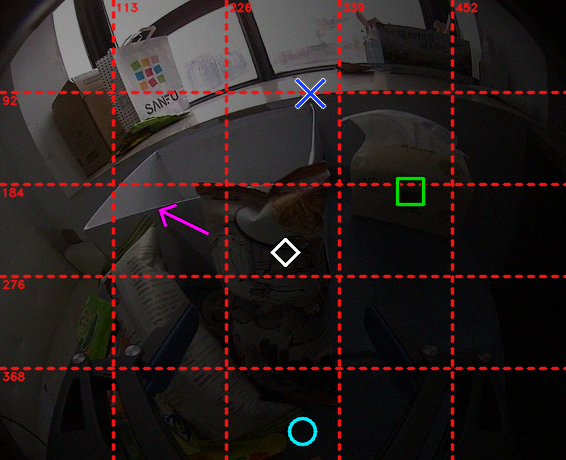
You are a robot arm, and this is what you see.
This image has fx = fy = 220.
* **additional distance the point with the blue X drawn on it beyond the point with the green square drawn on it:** 9.6 cm
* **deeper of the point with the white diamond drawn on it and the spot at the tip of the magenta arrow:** the spot at the tip of the magenta arrow
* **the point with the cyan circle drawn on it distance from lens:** 12.2 cm
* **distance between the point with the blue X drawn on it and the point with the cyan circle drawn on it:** 41.8 cm
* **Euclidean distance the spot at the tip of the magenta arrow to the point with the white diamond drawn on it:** 11.1 cm
